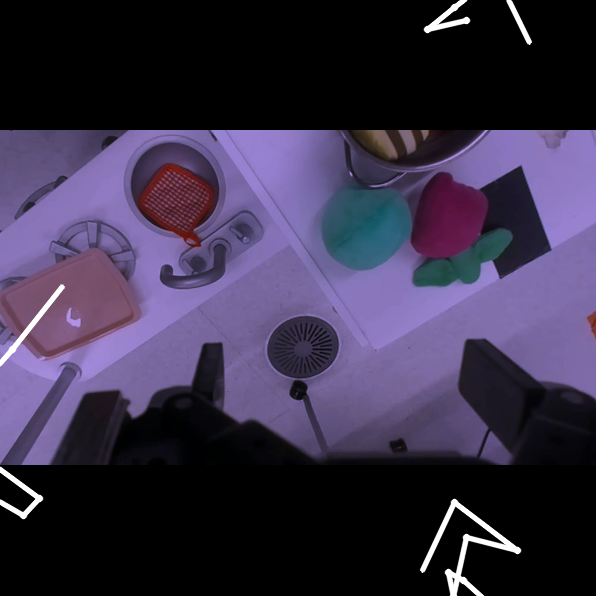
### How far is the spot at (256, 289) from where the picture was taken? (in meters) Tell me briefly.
Estimated at 1.27 metres.

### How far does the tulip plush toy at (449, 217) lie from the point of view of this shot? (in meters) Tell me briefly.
Estimated at 0.34 metres.

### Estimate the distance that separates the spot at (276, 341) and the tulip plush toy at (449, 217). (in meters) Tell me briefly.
About 1.02 metres apart.

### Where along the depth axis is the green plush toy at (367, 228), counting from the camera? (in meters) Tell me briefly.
The depth is 0.32 metres.

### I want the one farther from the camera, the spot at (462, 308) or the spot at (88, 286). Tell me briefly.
That's the spot at (462, 308).

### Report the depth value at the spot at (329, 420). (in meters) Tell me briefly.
1.50 metres.

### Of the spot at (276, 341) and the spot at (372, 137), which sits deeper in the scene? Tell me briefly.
The farther one is the spot at (276, 341).

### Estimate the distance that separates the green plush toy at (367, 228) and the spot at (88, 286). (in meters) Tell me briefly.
~0.57 metres

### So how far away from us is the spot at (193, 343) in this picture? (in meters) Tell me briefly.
Around 1.31 metres.

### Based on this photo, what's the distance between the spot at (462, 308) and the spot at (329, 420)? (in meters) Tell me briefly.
Straight line: 0.57 metres.

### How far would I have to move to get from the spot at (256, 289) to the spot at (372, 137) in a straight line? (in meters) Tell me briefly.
About 0.98 metres, straight-line.

